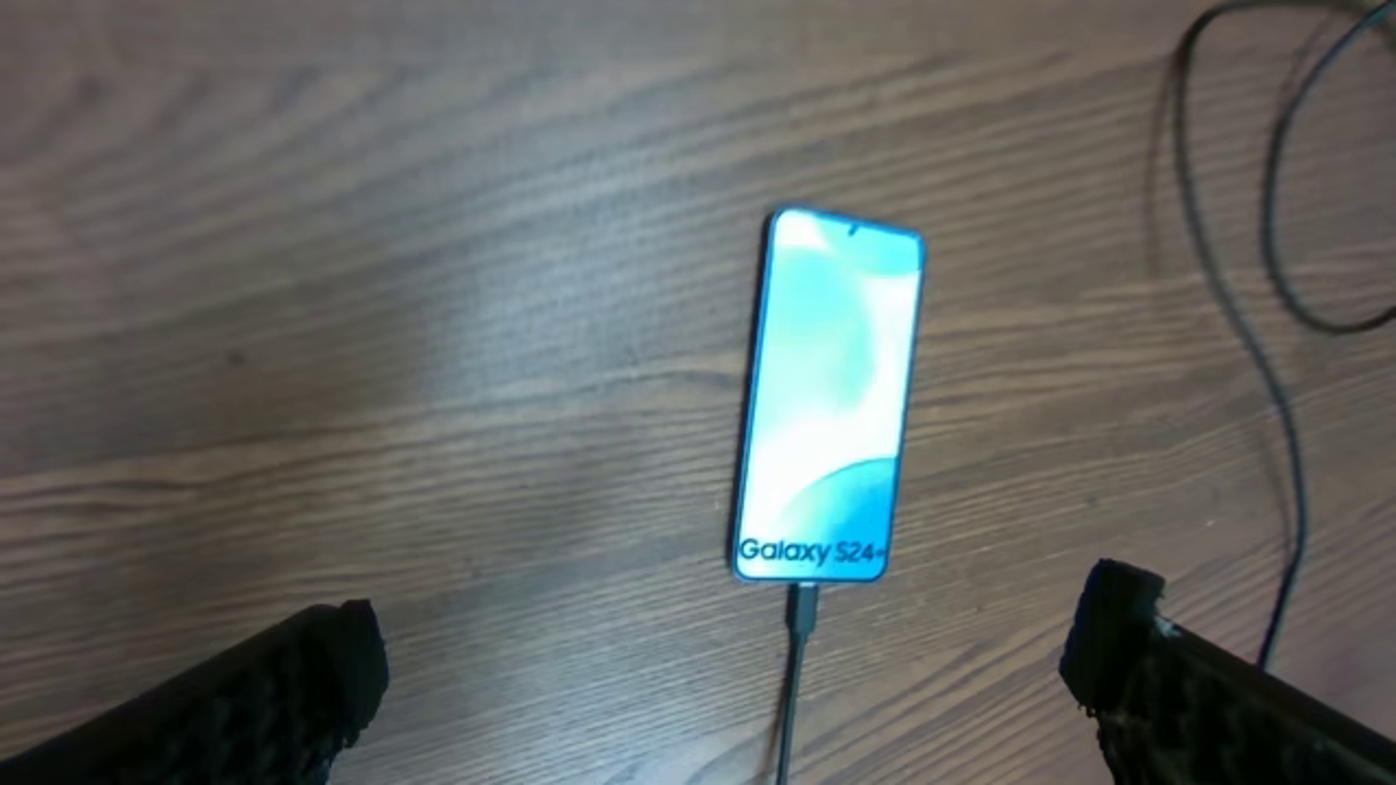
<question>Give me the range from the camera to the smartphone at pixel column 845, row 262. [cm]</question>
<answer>Its depth is about 30.2 cm.</answer>
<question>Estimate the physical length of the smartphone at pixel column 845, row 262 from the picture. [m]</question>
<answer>Somewhere around 0.158 m.</answer>
